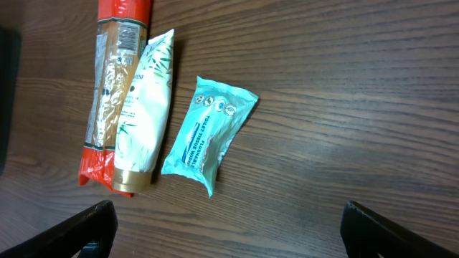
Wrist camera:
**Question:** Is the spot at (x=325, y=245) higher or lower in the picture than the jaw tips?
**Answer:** lower

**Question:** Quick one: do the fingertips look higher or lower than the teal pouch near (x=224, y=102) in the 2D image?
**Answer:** lower

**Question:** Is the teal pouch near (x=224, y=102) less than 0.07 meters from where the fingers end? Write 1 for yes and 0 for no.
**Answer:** 0

